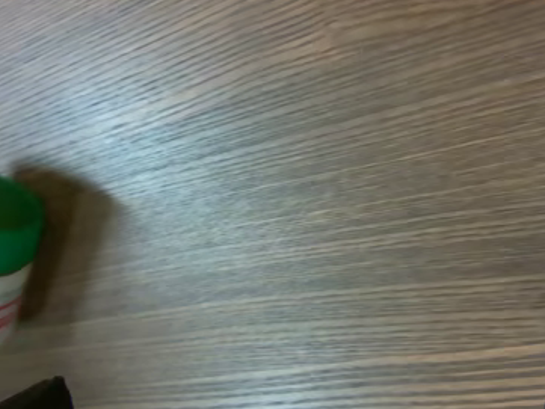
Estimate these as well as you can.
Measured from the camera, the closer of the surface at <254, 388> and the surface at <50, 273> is the surface at <254, 388>.
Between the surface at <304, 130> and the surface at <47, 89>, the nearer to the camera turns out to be the surface at <304, 130>.
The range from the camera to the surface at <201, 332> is 0.228 meters.
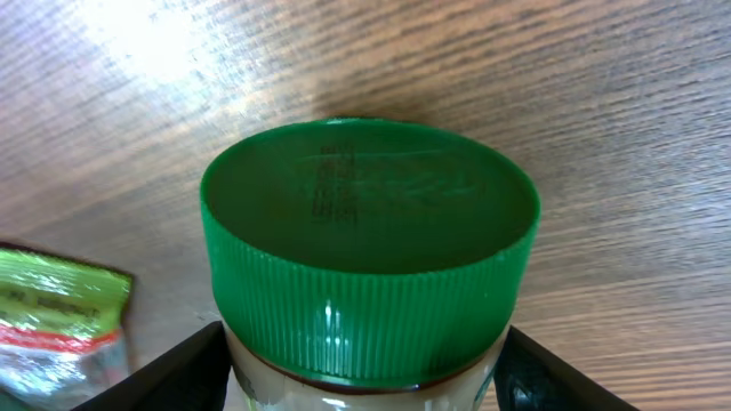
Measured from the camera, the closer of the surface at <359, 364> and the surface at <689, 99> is the surface at <359, 364>.
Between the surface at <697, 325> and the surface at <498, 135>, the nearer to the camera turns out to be the surface at <498, 135>.
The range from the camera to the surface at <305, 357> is 0.063 meters.
